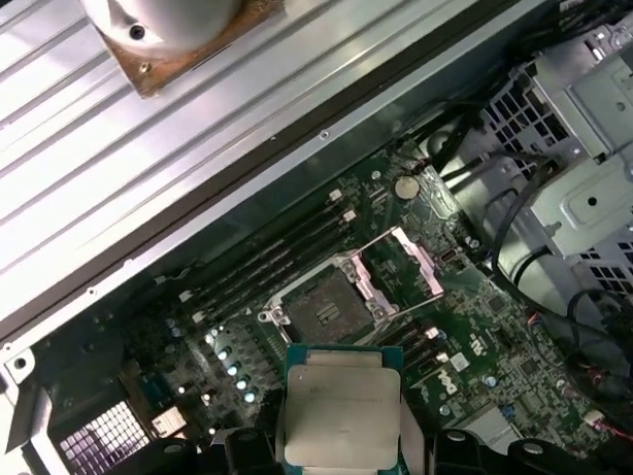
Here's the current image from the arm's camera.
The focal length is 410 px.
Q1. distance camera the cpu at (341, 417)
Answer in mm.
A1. 150

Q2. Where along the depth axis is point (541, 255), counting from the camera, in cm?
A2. 34.4

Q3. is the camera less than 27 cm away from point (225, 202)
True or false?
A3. True

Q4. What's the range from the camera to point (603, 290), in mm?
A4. 344

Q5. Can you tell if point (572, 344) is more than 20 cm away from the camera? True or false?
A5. True

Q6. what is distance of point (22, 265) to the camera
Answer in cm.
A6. 37.6

